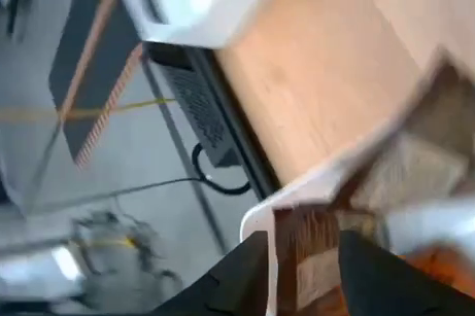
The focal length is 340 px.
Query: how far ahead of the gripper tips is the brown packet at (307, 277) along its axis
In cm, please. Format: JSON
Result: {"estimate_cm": 7.1}
